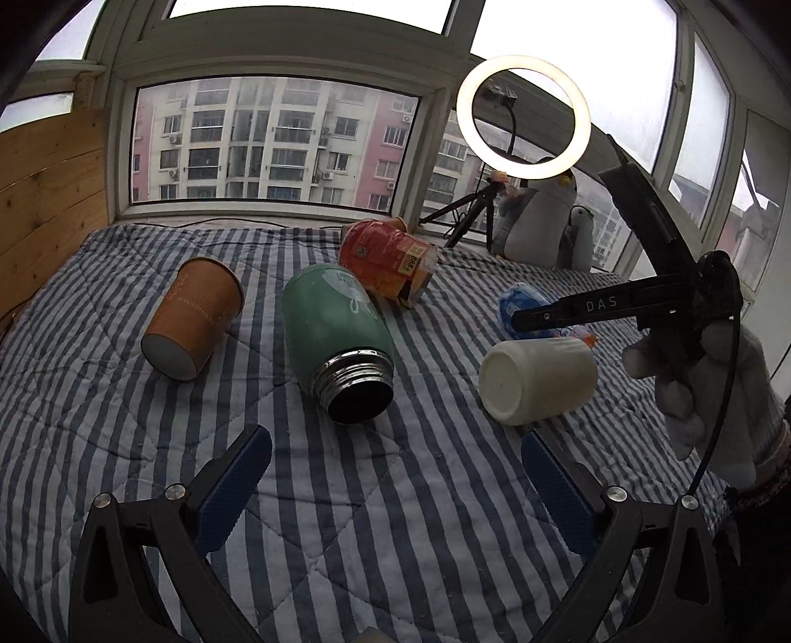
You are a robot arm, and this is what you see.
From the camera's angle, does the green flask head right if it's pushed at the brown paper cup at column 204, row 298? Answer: no
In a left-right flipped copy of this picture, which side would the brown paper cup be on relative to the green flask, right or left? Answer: right
